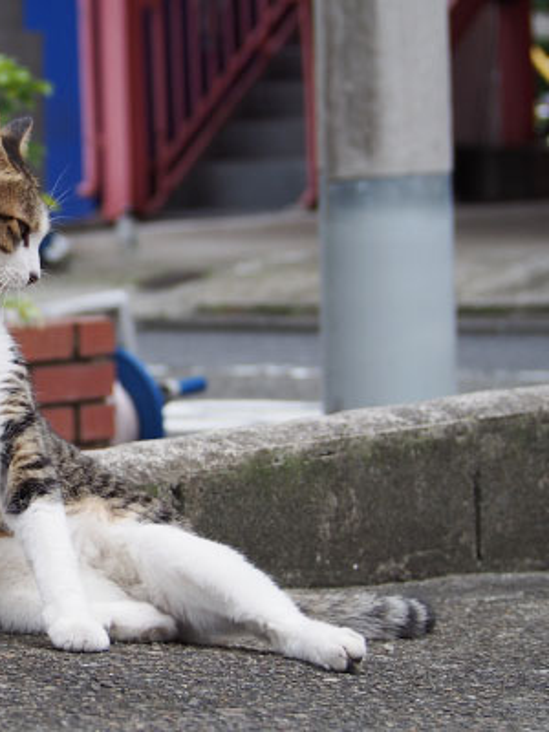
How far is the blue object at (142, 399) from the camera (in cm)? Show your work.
Opposite edges: (122, 347), (154, 439)
Real span ≈ 31.8 cm
Apparent span = √((154 − 122)² + (439 − 347)²) = 97 px
Focal length ≈ 3220 px
Depth = focal length × real span / apparent span = 3220 × 31.8 / 97 = 1055.6 cm
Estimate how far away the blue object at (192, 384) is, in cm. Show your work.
Opposite edges: (177, 387), (208, 383)
Real span ≈ 11.0 cm
Apparent span = √((208 − 177)² + (387 − 383)²) = 31 px
Depth = focal length × real span / apparent span = 3220 × 11.0 / 31 = 1142.6 cm
